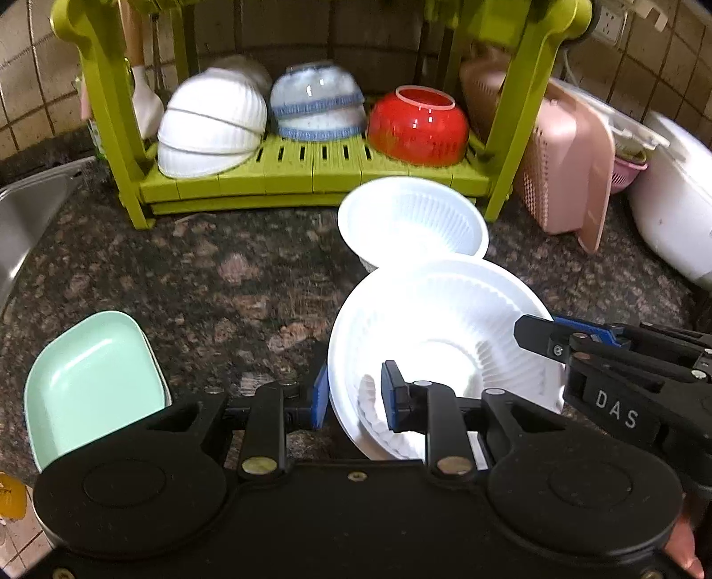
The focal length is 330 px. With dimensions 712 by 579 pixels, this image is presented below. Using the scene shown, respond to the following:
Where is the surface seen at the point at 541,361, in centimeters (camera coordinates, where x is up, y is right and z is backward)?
(-4.1, 10.3, -16.4)

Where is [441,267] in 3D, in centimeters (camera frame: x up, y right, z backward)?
(1.3, 4.6, -18.4)

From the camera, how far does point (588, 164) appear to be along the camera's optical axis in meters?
0.276

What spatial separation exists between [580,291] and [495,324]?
21.8 cm

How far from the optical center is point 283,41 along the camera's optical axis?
420mm

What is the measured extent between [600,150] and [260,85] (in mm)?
426

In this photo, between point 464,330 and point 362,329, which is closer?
point 362,329

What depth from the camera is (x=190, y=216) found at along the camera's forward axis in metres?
0.346

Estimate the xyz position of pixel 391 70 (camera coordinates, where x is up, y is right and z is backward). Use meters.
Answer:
(0.379, 0.055, -0.482)

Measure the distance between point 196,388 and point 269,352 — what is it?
65 mm

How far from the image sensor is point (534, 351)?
0.524 feet

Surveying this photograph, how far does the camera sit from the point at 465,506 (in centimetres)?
4.8

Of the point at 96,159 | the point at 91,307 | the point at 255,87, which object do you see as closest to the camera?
the point at 91,307

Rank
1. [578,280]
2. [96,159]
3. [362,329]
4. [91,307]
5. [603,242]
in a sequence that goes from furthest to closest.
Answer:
[96,159] > [603,242] > [578,280] > [91,307] > [362,329]

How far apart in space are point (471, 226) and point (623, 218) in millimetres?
412

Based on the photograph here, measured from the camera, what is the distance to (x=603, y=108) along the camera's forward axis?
0.325 metres

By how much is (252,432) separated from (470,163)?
38.1cm

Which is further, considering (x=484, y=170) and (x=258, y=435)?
(x=484, y=170)

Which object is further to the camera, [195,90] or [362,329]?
[195,90]

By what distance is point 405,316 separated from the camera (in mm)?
191

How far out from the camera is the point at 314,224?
350mm

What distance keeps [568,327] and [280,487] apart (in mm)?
151

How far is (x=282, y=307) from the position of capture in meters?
0.280
